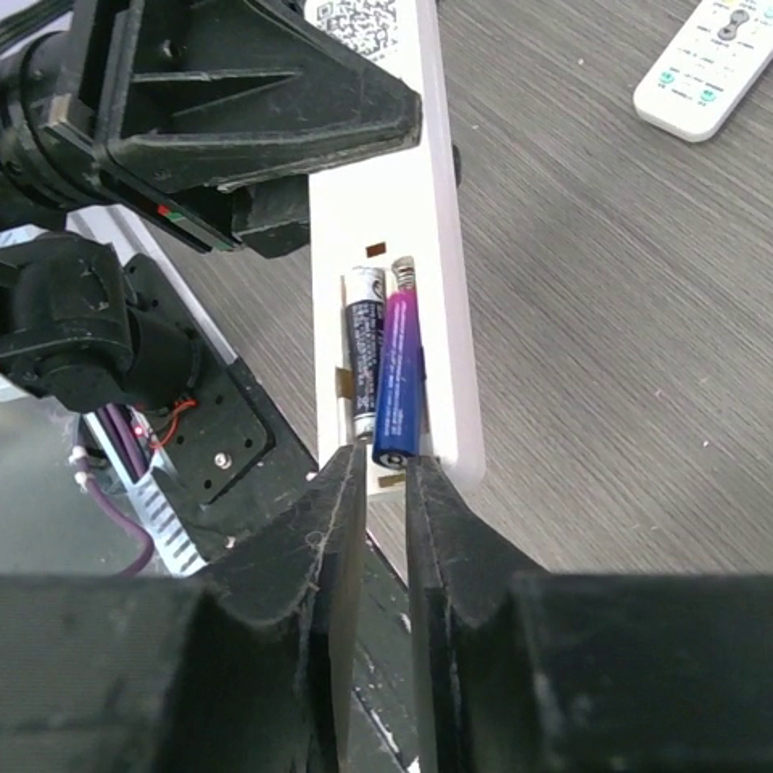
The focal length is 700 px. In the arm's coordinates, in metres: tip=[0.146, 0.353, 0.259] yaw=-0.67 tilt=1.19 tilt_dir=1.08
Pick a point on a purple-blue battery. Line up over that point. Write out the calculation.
Purple-blue battery: pixel (400, 369)
Going straight down, the gripper lands at: (396, 472)
Offset right in the picture ≈ 0.004 m
Offset up in the picture ≈ 0.022 m
Picture right, in the arm's axes = (cos(yaw), sin(yaw)) = (cos(-0.67), sin(-0.67)) = (0.784, -0.621)
Picture up, in the arm's axes = (-sin(yaw), cos(yaw)) = (0.621, 0.784)
Move = offset right × picture right + offset up × picture up = 0.004 × (0.784, -0.621) + 0.022 × (0.621, 0.784) = (0.017, 0.015) m
Goal = tip + move = (0.146, 0.353) + (0.017, 0.015) = (0.163, 0.368) m
Distance to move = √(0.017² + 0.015²) = 0.023 m
Lined up already (within 0.02 m)? 0.023 ≥ 0.02, so no
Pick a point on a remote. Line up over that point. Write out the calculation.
Remote: pixel (722, 49)
Going straight down, the gripper lands at: (396, 472)
Offset right in the picture ≈ 0.093 m
Offset up in the picture ≈ 0.246 m
Picture right, in the arm's axes = (cos(yaw), sin(yaw)) = (cos(-0.67), sin(-0.67)) = (0.784, -0.621)
Picture up, in the arm's axes = (-sin(yaw), cos(yaw)) = (0.621, 0.784)
Move = offset right × picture right + offset up × picture up = 0.093 × (0.784, -0.621) + 0.246 × (0.621, 0.784) = (0.226, 0.135) m
Goal = tip + move = (0.146, 0.353) + (0.226, 0.135) = (0.372, 0.488) m
Distance to move = √(0.226² + 0.135²) = 0.263 m
Lined up already (within 0.02 m)? 0.263 ≥ 0.02, so no
